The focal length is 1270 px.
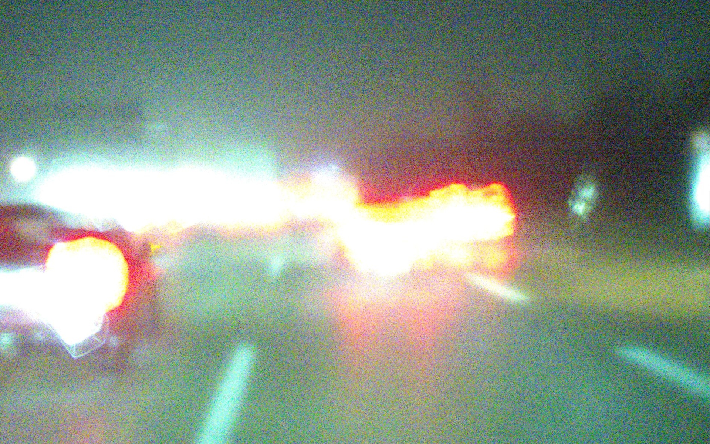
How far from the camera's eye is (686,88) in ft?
157

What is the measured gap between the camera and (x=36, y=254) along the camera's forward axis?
880 centimetres

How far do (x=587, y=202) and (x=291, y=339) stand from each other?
53.5 metres

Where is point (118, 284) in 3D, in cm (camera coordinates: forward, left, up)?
(886, 163, -46)

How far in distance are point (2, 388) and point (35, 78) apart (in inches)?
1610

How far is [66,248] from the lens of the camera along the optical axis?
8.86 metres

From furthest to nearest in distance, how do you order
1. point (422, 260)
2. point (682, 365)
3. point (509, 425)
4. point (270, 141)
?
point (270, 141) → point (422, 260) → point (682, 365) → point (509, 425)

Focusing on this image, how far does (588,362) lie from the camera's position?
11.6 meters

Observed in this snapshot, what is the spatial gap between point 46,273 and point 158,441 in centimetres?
169

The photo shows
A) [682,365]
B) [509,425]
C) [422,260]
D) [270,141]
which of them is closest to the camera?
[509,425]

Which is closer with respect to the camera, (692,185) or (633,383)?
(633,383)

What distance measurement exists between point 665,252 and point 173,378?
131ft

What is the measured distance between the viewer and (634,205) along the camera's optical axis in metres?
48.5

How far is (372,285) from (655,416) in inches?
456

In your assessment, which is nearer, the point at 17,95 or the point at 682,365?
the point at 682,365

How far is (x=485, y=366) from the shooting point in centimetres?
1133

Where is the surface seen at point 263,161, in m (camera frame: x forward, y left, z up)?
(62.65, 4.42, 2.74)

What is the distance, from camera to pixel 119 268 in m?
8.84

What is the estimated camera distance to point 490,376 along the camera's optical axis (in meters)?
11.0

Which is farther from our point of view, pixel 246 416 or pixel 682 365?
pixel 682 365

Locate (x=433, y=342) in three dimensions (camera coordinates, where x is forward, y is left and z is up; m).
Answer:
(13.15, -0.84, -1.28)

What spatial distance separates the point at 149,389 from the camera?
33.1ft

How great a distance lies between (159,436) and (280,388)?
2144 millimetres
